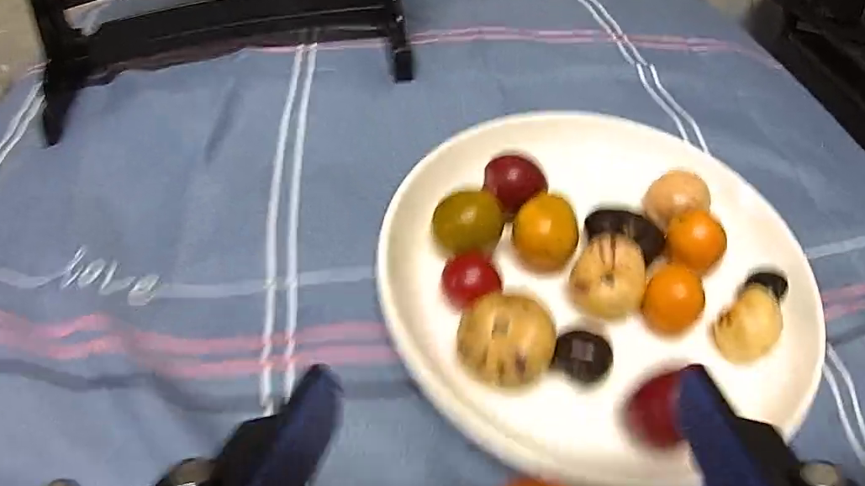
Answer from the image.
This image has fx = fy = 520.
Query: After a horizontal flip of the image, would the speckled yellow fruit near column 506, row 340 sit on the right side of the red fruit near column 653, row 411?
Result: Yes
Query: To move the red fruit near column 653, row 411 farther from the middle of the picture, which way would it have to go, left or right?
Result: Right
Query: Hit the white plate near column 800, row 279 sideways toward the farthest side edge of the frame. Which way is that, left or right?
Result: Left
